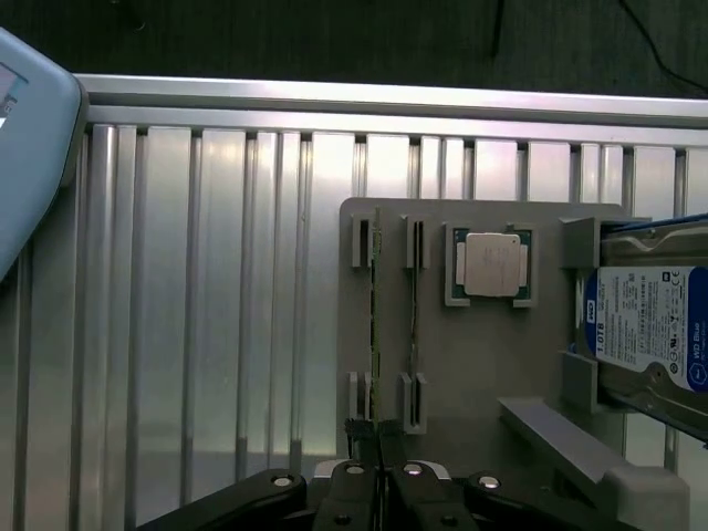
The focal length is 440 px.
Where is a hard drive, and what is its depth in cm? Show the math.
Pixel: (643, 315)
Opposite edges: (642, 224), (642, 412)
Size in the image = 412 - 224 = 188 px
True size ≈ 10.5 cm
Depth = focal length × true size / size in the image = 440 × 10.5 / 188 = 24.6 cm
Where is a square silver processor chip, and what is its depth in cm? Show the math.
Pixel: (492, 254)
Opposite edges: (491, 295), (493, 233)
Size in the image = √((493 - 491)² + (295 - 233)²) = 62 px
True size ≈ 4.2 cm
Depth = focal length × true size / size in the image = 440 × 4.2 / 62 = 29.8 cm
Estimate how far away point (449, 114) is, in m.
0.323
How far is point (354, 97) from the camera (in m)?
0.316
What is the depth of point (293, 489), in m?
0.097
